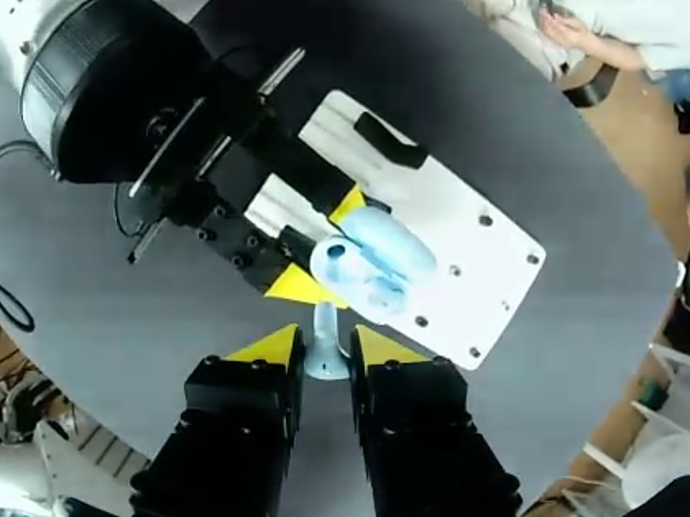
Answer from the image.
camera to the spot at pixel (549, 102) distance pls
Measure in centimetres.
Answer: 34 centimetres
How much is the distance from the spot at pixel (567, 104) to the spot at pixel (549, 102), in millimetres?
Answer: 34 millimetres
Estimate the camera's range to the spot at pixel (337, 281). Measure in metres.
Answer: 0.15 metres
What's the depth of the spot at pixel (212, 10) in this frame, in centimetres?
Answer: 27 centimetres
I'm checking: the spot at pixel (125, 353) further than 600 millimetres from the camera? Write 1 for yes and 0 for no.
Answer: 0
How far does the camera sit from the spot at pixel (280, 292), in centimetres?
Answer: 16 centimetres
